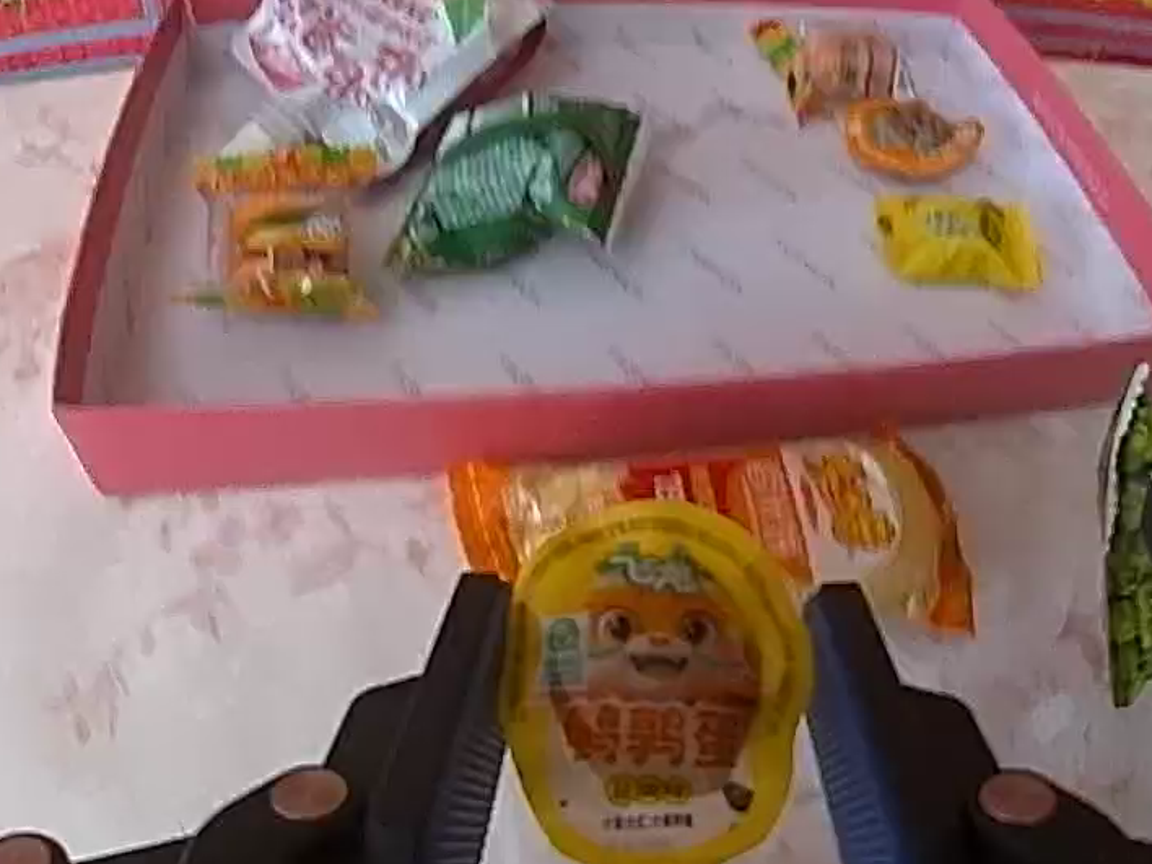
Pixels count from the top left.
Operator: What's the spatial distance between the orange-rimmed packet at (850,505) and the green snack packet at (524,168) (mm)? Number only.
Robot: 108
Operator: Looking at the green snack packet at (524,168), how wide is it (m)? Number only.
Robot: 0.039
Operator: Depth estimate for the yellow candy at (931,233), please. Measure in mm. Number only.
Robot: 267
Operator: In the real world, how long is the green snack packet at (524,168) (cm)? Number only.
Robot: 5.9
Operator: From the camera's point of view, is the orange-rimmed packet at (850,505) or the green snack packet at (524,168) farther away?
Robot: green snack packet
